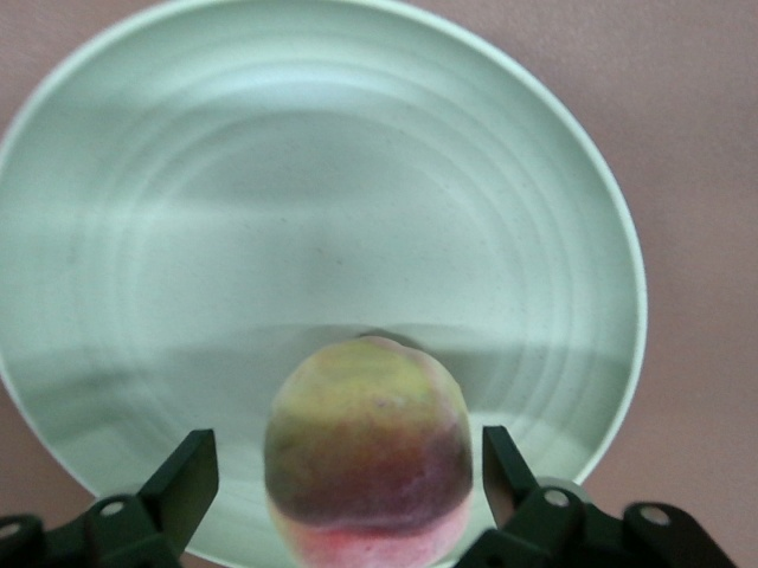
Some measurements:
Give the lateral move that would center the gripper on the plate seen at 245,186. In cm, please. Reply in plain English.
The lateral move that lines the hand up with the plate seen at 245,186 is 3.4 cm left.

